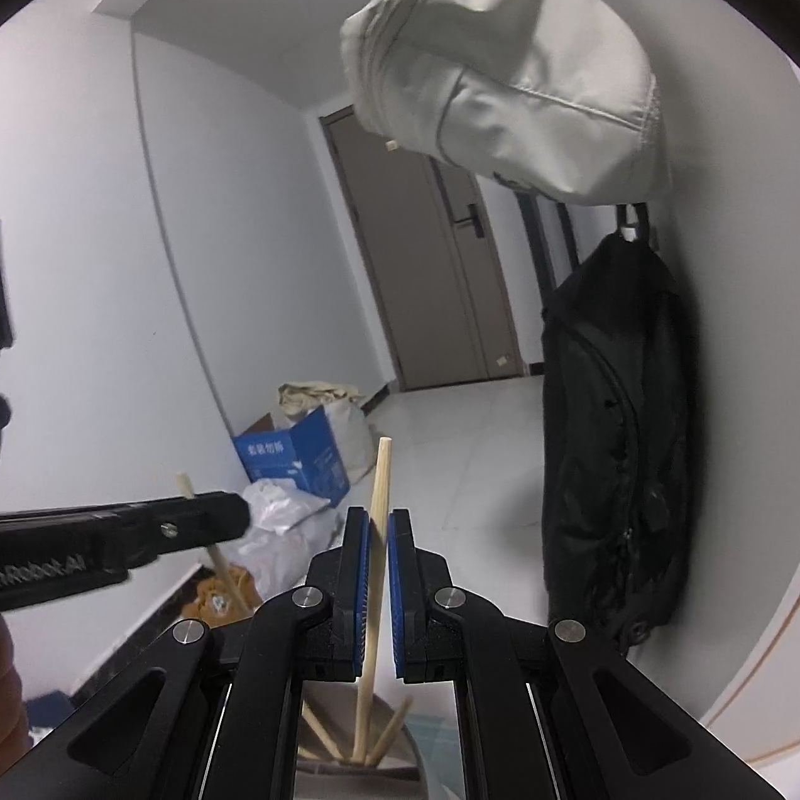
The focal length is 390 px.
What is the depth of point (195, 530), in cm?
12.3
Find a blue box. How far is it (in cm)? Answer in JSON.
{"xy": [303, 452], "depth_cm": 131.7}
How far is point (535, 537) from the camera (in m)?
0.989
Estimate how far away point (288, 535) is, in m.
1.137
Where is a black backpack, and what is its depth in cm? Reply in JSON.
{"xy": [618, 384], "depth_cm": 23.8}
